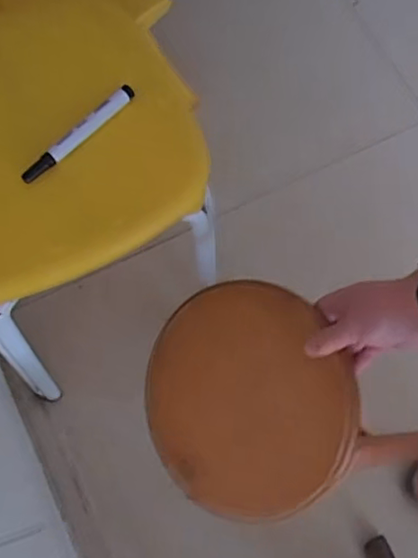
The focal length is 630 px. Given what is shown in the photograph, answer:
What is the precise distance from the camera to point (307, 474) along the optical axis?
1.908 ft

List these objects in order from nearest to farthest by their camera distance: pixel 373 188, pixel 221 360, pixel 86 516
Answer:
pixel 221 360
pixel 86 516
pixel 373 188

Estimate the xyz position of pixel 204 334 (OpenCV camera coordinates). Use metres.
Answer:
(-0.005, 0.054, 0.621)

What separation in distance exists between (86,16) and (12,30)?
7.2 centimetres

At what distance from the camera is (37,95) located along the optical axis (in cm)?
57.4

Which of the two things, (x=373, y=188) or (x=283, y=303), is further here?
(x=373, y=188)

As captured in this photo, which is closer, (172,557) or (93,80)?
(93,80)

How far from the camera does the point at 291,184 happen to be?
1059mm

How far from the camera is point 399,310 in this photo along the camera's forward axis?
1.731 feet

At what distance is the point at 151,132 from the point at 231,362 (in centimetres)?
22.9

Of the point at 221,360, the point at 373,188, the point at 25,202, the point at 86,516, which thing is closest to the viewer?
the point at 25,202

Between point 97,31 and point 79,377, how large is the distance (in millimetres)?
511

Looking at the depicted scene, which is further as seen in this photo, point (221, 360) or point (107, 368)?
point (107, 368)

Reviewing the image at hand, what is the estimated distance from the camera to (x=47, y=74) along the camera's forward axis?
0.577 meters

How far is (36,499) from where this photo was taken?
646 mm

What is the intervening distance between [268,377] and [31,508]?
26.2 centimetres

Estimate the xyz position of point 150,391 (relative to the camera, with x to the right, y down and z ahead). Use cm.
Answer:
(-6.4, 12.1, 68.4)

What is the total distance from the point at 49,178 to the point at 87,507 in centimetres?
54.1

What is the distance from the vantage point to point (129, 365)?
0.951 meters

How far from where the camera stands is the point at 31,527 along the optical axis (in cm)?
57.8

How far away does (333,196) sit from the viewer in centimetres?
105.2

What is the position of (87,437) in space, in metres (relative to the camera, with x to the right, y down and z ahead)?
(-0.178, 0.233, 0.926)
